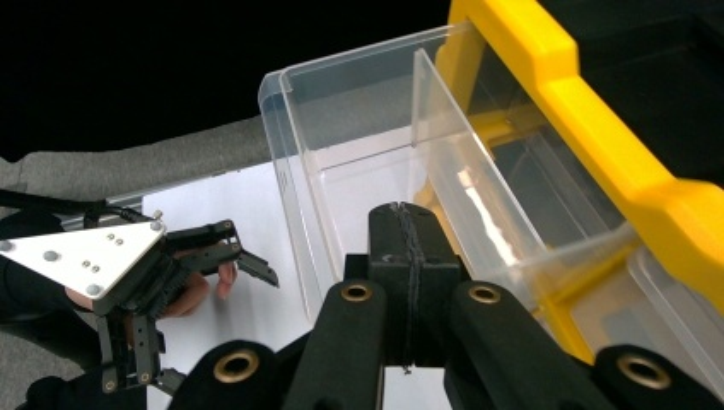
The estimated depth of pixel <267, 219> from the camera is forty-six centimetres.
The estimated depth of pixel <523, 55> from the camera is fourteen centimetres.
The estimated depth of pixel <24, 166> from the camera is one hundred twenty-five centimetres.
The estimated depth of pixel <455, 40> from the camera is eighteen centimetres.
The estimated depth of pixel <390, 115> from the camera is twenty-one centimetres.
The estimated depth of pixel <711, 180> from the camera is eleven centimetres.
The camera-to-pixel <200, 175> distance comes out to one hundred twenty-one centimetres.
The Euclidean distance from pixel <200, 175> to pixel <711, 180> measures one hundred twenty-seven centimetres.
